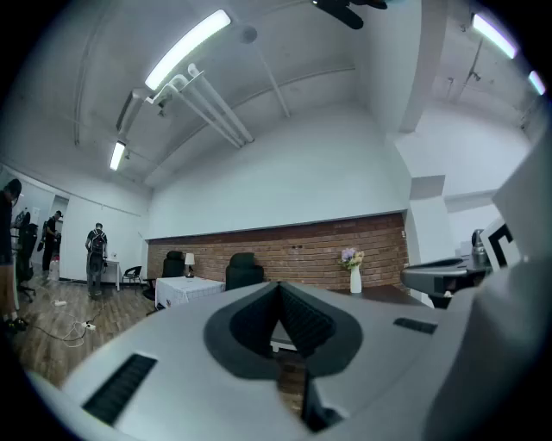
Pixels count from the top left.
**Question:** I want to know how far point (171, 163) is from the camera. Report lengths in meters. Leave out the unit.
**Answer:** 2.32

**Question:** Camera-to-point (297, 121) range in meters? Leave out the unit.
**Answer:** 1.54

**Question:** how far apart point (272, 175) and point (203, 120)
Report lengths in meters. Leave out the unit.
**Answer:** 1.66

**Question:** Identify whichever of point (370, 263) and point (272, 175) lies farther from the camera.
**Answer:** point (272, 175)

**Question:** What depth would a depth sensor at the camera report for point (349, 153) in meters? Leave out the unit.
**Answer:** 1.19

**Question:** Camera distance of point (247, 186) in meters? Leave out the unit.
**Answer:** 1.59

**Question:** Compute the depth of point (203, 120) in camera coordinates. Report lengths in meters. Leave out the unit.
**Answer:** 1.68

